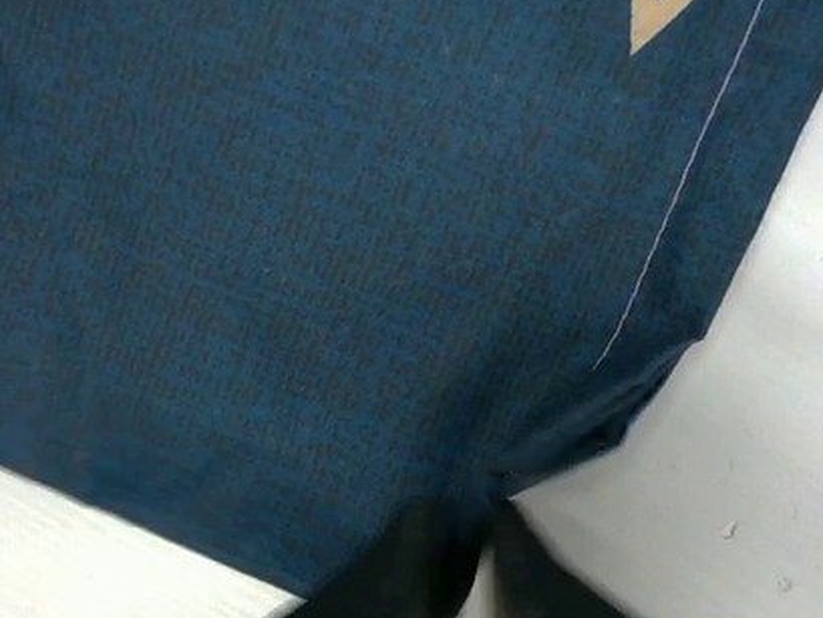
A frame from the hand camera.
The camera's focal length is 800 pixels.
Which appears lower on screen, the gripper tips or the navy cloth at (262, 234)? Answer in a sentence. The gripper tips are lower in the frame.
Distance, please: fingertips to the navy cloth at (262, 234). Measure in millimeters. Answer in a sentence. The gap from the gripper tips to the navy cloth at (262, 234) is around 70 mm.
